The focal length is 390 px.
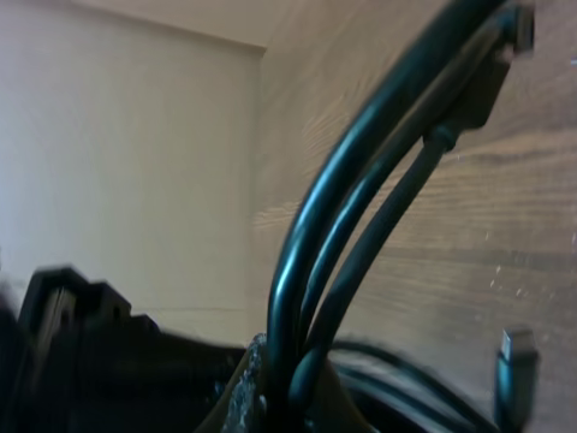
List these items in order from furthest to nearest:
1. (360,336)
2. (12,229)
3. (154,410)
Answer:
(12,229) → (360,336) → (154,410)

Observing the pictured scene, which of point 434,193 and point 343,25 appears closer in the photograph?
point 434,193

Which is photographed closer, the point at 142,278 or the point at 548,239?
the point at 548,239

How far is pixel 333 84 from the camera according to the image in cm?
51.3

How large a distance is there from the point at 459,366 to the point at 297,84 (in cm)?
51.3

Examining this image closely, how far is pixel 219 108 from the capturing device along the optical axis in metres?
0.93

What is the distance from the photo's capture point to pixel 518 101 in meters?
0.24

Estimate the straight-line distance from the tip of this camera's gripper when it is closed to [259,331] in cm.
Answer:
74.2

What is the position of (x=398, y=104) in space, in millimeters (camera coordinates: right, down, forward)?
(20, -20, 70)

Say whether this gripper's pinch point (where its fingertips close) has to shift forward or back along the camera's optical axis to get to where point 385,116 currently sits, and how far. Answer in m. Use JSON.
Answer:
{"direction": "back", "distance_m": 0.025}

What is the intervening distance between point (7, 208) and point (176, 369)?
824 mm

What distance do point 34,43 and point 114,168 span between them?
0.990ft

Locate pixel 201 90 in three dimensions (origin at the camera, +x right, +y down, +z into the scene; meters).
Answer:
(-0.205, -0.296, 0.924)

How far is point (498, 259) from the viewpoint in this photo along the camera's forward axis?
0.25 meters

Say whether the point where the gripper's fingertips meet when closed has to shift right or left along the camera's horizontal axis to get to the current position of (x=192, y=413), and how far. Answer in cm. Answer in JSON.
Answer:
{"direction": "left", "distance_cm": 3.5}

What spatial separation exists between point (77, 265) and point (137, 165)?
0.24 metres

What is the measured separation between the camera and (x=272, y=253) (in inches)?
29.14

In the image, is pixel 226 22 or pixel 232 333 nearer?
pixel 226 22

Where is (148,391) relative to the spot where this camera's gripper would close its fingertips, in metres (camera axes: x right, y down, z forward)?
(-0.051, 0.027, 0.042)

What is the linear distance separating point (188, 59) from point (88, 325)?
88.7cm

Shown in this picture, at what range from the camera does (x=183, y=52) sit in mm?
916

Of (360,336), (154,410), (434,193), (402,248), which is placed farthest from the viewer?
(360,336)

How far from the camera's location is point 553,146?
218mm

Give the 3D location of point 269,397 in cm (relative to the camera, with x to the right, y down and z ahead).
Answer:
(-0.3, 3.0, 6.5)

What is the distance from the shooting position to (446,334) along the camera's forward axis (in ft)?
0.95

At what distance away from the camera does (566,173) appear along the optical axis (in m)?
0.21

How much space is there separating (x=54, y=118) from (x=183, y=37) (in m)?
0.34
